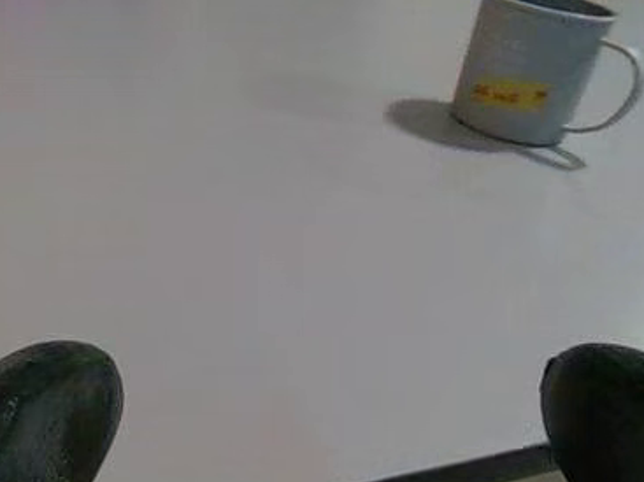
Q: point <214, 330> or point <44, 419> nearer to camera
A: point <44, 419>
Q: Given 1.7 inches, is point <90, 470> nearer the camera than that?
A: no
Q: When you look at this photo, can you tell me which of the two, point <329, 454> or point <497, 23>, is positioned farther away from the camera that took it?
A: point <497, 23>
Q: which one is more distant point <21, 297> or point <365, 162>
A: point <365, 162>
Q: Can you estimate how far point <21, 297> is from point <44, 419>? Round it.
A: 6 inches
Q: If I drew a straight line from point <329, 454> to point <497, 23>, how long would it be? Round it.
A: 12 inches
Q: What's the straight distance from point <214, 330> over to point <90, 470>? Round it.
A: 5 inches
